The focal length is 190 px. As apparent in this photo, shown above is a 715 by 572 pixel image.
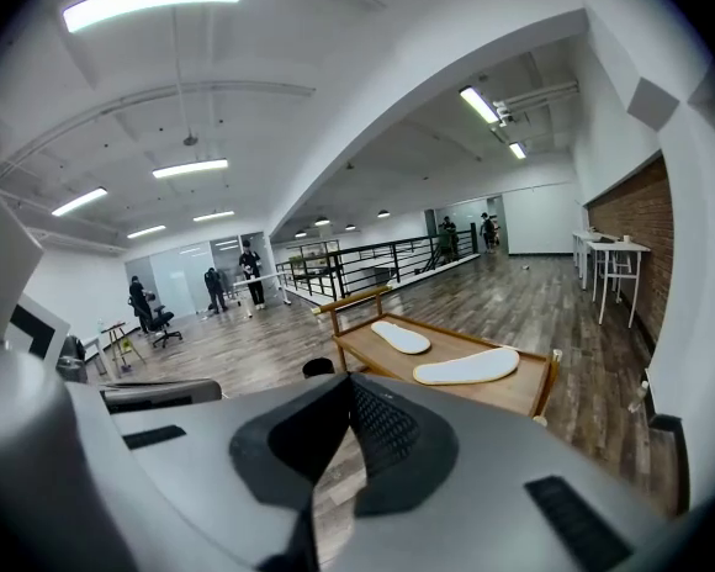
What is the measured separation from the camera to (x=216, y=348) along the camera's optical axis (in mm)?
2286

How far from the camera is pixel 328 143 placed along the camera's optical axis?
204.2 cm

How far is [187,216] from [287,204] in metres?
3.78

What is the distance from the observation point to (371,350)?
59.2 cm

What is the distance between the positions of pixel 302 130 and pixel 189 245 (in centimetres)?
502.6

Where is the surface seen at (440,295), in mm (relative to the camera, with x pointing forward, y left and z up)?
(3005, -1402, -158)

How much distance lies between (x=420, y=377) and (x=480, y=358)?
0.516 ft

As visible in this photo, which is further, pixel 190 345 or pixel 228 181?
pixel 228 181

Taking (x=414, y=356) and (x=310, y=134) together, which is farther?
(x=310, y=134)

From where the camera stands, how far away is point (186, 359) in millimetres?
1976

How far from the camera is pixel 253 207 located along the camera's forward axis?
5.37 m

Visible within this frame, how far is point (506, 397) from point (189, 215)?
24.127 feet

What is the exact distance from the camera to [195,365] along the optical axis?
1.82 m

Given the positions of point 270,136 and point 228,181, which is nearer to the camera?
point 270,136

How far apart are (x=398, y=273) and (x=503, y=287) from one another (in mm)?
2019

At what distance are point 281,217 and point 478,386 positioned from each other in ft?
16.89

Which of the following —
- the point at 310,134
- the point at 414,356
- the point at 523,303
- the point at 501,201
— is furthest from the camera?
the point at 501,201

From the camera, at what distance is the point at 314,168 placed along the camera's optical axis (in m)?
2.47

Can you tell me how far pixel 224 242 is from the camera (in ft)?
16.59

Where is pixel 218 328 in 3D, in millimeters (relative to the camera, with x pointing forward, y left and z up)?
(3195, 2797, -871)

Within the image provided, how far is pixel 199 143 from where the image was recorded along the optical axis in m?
2.29

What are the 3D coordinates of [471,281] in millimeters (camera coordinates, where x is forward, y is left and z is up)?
(3426, -2284, 82)

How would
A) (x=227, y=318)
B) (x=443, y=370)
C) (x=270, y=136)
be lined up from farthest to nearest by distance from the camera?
(x=227, y=318) → (x=270, y=136) → (x=443, y=370)
